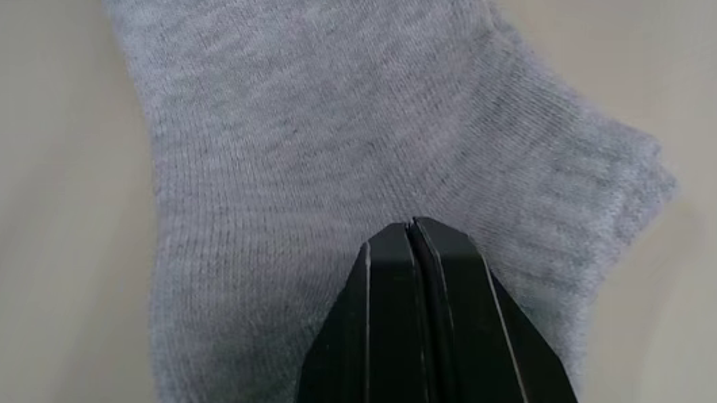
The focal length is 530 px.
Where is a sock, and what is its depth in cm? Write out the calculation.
Pixel: (336, 88)
Edges: (156, 187), (602, 115)
Size in pixels = sqrt((602 - 156)^2 + (187 - 115)^2) = 452 px
Real size ≈ 8.1 cm
Distance = focal length * real size / size in pixels = 530 * 8.1 / 452 = 9.5 cm
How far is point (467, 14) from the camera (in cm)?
10.3
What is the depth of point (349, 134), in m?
0.103
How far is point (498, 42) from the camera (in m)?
0.100
